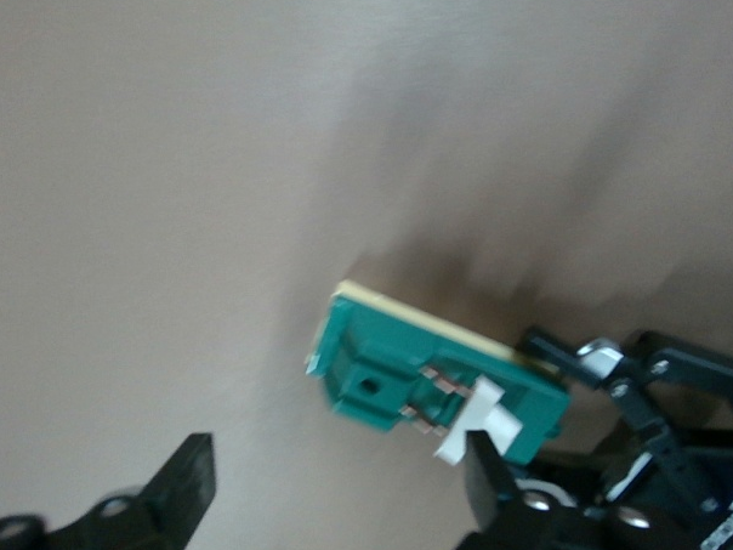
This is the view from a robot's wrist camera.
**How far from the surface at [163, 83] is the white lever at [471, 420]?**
About 204 mm.

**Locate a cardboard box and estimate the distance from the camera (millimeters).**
This photo doesn't show any cardboard box.

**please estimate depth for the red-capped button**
I don't see any red-capped button in this image.

